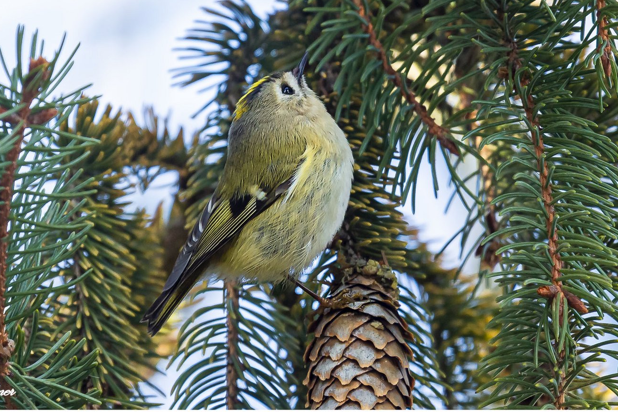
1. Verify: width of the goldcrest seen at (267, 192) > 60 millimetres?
no
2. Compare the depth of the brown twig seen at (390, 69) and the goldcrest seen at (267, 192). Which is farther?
the goldcrest
